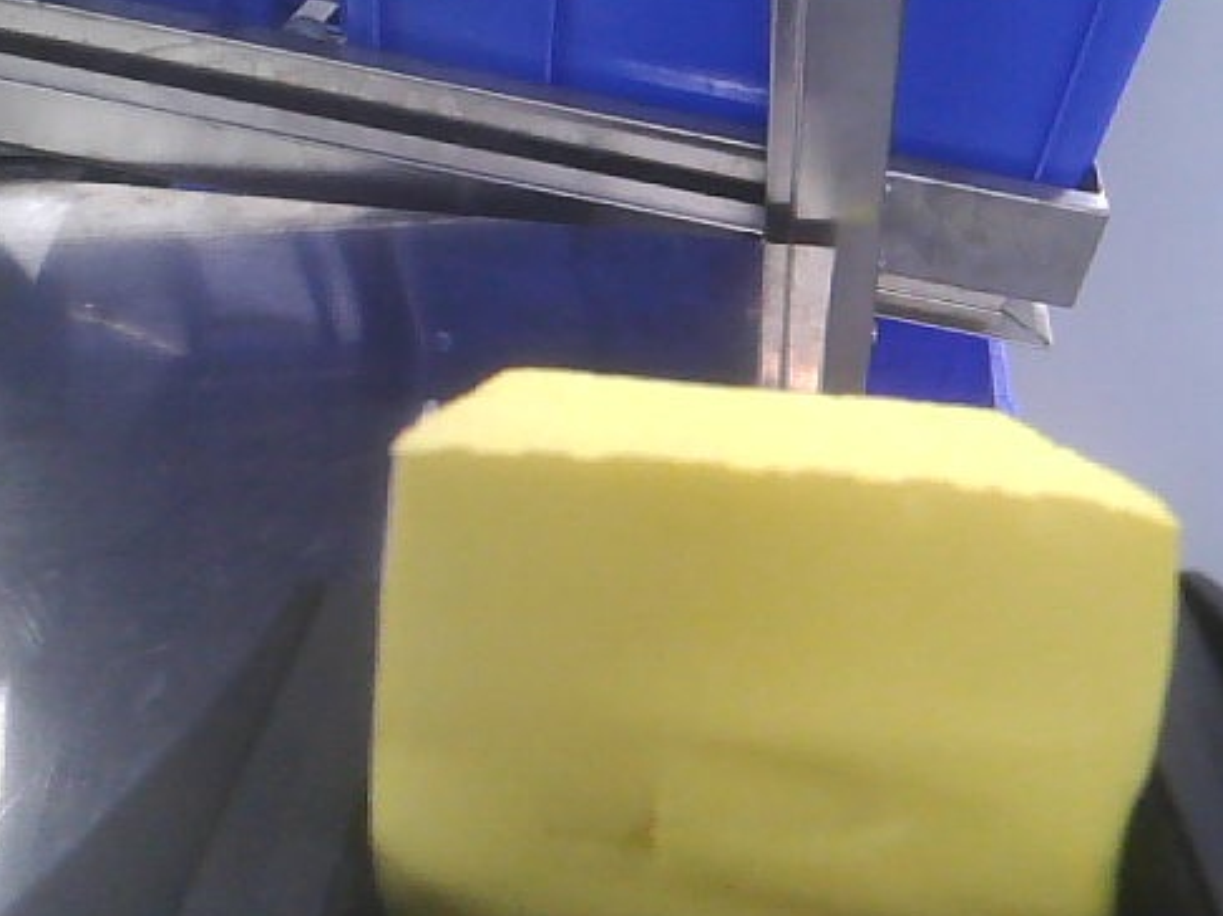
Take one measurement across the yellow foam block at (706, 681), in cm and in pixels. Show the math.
Real size: about 5.2 cm
Edge pixels: (379, 663), (1163, 707)
Apparent size = sqrt((1163 - 379)^2 + (707 - 663)^2) = 785 px
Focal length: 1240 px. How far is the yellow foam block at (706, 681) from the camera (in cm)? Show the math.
Depth = focal length * real size / apparent size = 1240 * 5.2 / 785 = 8.2 cm
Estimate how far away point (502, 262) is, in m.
0.630
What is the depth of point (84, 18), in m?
0.678
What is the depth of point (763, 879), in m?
0.082
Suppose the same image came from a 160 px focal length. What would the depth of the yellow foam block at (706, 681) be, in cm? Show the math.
Depth = focal length * real size / apparent size = 160 * 5.2 / 785 = 1.1 cm
